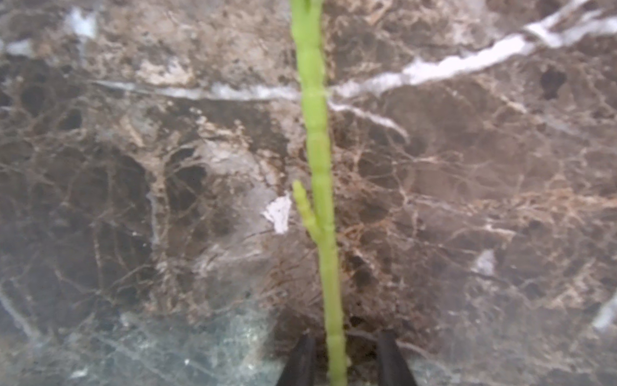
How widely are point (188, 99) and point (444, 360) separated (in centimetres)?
11.5

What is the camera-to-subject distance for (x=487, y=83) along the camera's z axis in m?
0.081

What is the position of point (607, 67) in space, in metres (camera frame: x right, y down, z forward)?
(0.091, -0.036, 0.077)

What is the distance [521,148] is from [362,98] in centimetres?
5.2

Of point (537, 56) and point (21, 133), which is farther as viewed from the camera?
point (21, 133)

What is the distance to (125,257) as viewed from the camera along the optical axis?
102 mm

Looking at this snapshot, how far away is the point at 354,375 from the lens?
0.100 m

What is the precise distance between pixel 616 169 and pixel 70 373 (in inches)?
7.51

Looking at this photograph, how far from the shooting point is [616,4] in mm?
74

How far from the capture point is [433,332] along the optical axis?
0.312ft

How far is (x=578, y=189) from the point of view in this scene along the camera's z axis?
0.272ft

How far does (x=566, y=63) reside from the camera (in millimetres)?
78

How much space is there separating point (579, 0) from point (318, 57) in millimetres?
79

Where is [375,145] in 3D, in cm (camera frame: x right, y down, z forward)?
(2.1, -1.4, 8.8)

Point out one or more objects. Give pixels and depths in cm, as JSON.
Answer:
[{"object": "green stem", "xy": [315, 101], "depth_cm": 8.8}]

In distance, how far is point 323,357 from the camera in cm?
10.1
